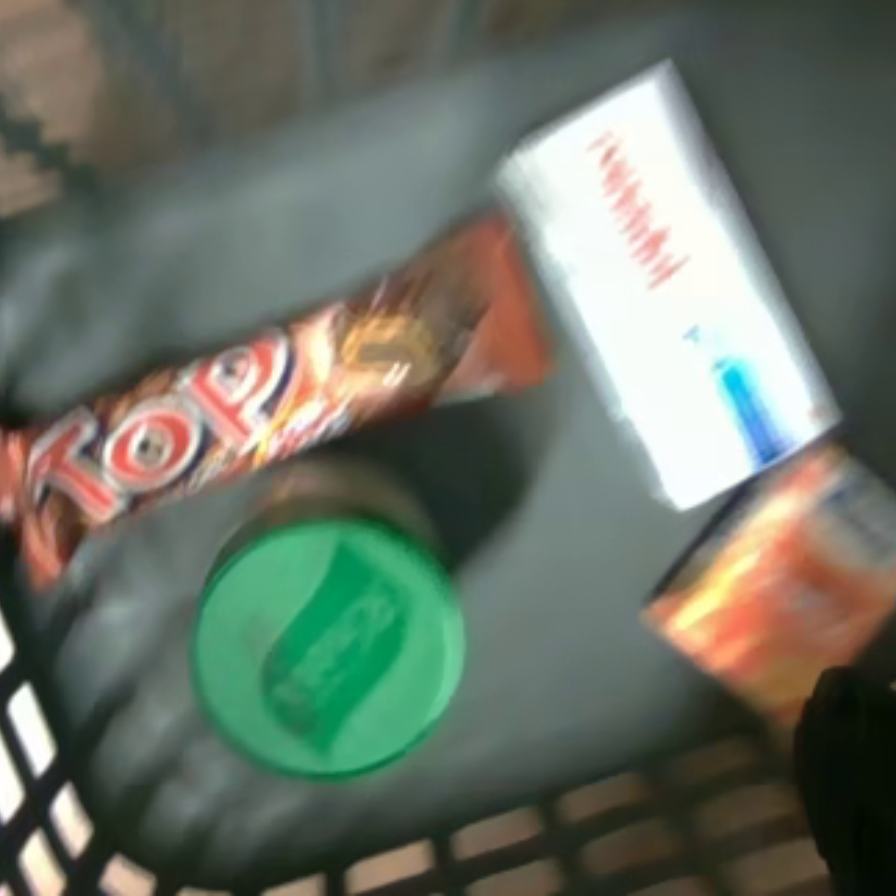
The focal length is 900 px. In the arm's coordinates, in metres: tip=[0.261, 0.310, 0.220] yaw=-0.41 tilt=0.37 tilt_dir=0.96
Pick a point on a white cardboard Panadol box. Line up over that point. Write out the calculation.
White cardboard Panadol box: at (633, 220)
Where the gripper would land: (316, 444)
Gap right in the image ≈ 0.092 m
Gap up in the image ≈ 0.070 m
Image right, in the arm's axes = (cos(yaw), sin(yaw)) = (cos(-0.41), sin(-0.41)) = (0.917, -0.399)
Image up, in the arm's axes = (-sin(yaw), cos(yaw)) = (0.399, 0.917)
Move = gap right · image right + gap up · image up = 0.092 · (0.917, -0.399) + 0.070 · (0.399, 0.917) = (0.112, 0.027) m
Goal = tip + move = (0.261, 0.310) + (0.112, 0.027) = (0.373, 0.337) m
Distance to move = √(0.112² + 0.027²) = 0.115 m
Lined up to begin with (within 0.02 m)? 0.115 ≥ 0.02, so no
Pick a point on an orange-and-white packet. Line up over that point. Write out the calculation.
Orange-and-white packet: at (825, 553)
Where the gripper would land: (316, 444)
Gap right in the image ≈ 0.156 m
Gap up in the image ≈ -0.030 m
Image right, in the arm's axes = (cos(yaw), sin(yaw)) = (cos(-0.41), sin(-0.41)) = (0.917, -0.399)
Image up, in the arm's axes = (-sin(yaw), cos(yaw)) = (0.399, 0.917)
Move = gap right · image right + gap up · image up = 0.156 · (0.917, -0.399) + (-0.030) · (0.399, 0.917) = (0.131, -0.090) m
Goal = tip + move = (0.261, 0.310) + (0.131, -0.090) = (0.392, 0.220) m
Distance to move = √(0.131² + (-0.090)²) = 0.159 m
Lined up to begin with (within 0.02 m)? 0.159 ≥ 0.02, so no
